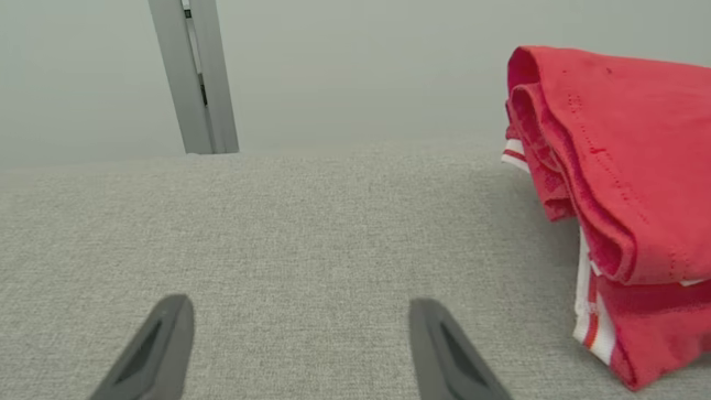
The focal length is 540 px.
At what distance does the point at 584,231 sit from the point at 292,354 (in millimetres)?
125

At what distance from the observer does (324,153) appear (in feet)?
1.364

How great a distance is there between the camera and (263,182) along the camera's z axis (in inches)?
14.53

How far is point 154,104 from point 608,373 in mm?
629

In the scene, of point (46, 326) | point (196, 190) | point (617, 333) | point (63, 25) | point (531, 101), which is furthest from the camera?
point (63, 25)

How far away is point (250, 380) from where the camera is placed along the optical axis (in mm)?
210

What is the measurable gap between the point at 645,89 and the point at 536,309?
11.7 centimetres

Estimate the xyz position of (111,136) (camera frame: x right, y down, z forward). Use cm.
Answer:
(-32.6, -8.7, 71.4)

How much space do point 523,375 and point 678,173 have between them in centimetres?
11.1

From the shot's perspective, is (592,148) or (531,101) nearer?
(592,148)

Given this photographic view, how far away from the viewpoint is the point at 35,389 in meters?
0.205

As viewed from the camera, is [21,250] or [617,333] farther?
[21,250]

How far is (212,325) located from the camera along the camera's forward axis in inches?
9.34

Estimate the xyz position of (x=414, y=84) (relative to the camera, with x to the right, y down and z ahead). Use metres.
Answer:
(0.071, -0.140, 0.714)

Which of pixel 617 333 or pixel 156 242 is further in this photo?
pixel 156 242

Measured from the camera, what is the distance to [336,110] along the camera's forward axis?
0.722 m

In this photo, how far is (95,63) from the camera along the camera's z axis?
67.0 cm

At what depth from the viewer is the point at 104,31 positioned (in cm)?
65.4

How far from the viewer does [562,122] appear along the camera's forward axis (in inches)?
9.99

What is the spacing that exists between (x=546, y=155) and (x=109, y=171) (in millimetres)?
313

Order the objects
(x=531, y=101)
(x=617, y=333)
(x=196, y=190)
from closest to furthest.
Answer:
(x=617, y=333)
(x=531, y=101)
(x=196, y=190)

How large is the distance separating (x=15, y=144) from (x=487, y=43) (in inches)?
24.70

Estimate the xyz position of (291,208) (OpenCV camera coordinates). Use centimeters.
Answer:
(-3.8, 0.6, 32.8)
